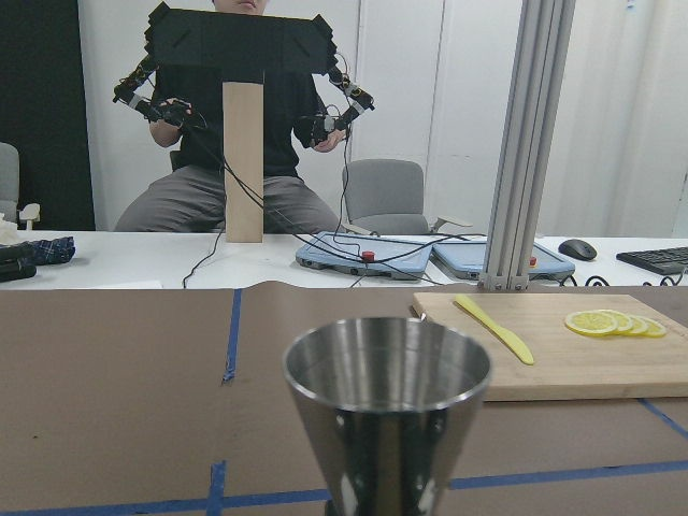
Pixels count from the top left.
**Give the depth of the point at (426,315) relative to the camera. Measure in mm.**
approximately 622 mm

**Tell me whether the point at (557,340) is closer to the camera than the point at (172,192). True or false?**
true

**Could you estimate how far the point at (483,28) is from the camera? Measure in mm.**
approximately 2518 mm

**distance camera the point at (40,110)
Measure in mm.**
approximately 2148 mm

**Tell me the distance from the viewpoint to the point at (522,219). Measure in mm.**
approximately 720 mm

**What depth would a depth sensor at the camera report for the point at (113,453)? Measure in mm.**
approximately 381 mm

**I want to know how far the point at (172,192) is from the point at (522,219). Measure in mm.**
approximately 1097 mm

